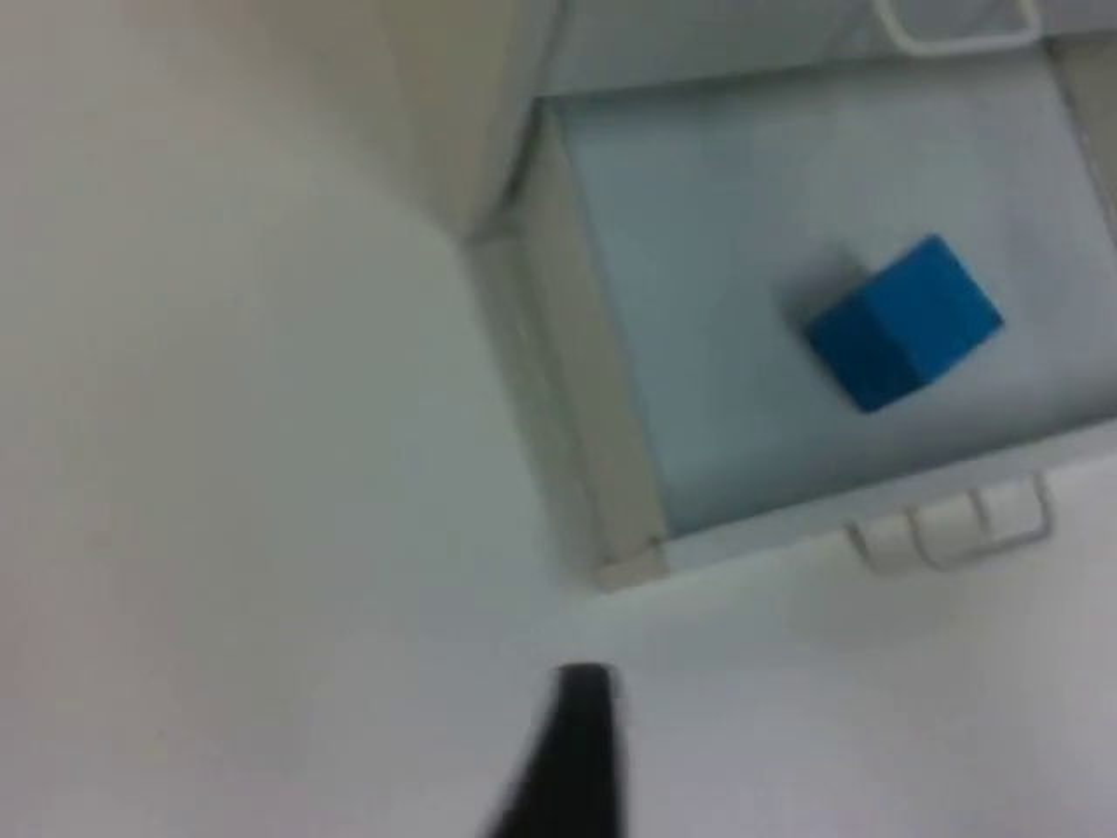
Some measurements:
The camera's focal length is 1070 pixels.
Sweeping upward from the bottom border of the picture, would the drawer handle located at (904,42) be reached before the blue cube block located at (920,315)?
Answer:
No
To drag a selection box from the center of the blue cube block located at (920,315) to the center of the drawer handle in top-origin pixel coordinates, would the y displacement be positive or negative?
Answer:
Negative
Measured horizontally, which side edge of the photo is a shorter distance from the drawer handle: right or left?
Answer:
Right
